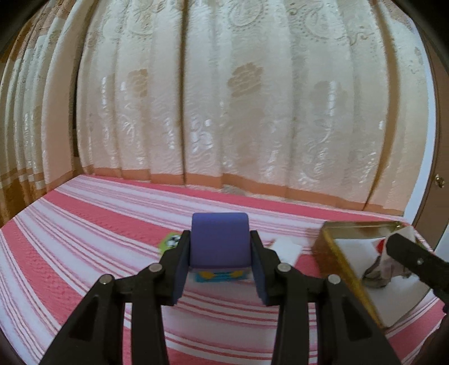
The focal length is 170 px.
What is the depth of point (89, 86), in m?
0.31
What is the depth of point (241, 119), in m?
0.35
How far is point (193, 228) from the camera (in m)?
0.11
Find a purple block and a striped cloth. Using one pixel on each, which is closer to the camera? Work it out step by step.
Purple block: pixel (220, 243), depth ≈ 10.5 cm
Striped cloth: pixel (92, 227), depth ≈ 23.6 cm
Compare the depths: 10.5 < 23.6
Closer to the camera: purple block
